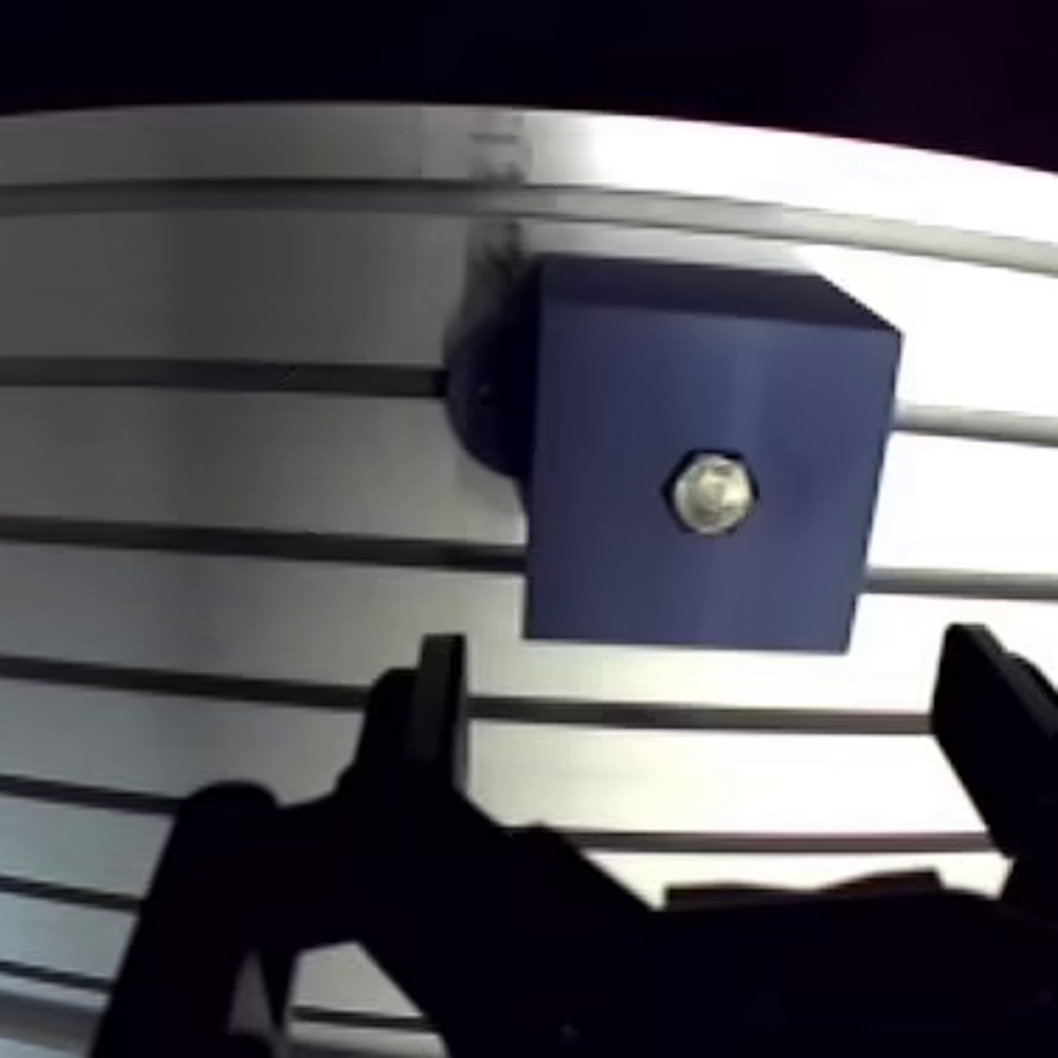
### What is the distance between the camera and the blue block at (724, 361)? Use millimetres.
approximately 209 millimetres

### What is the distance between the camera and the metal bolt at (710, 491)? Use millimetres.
approximately 218 millimetres

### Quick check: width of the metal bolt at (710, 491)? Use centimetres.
approximately 2 centimetres

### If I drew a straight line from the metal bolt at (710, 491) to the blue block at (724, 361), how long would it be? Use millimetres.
approximately 27 millimetres

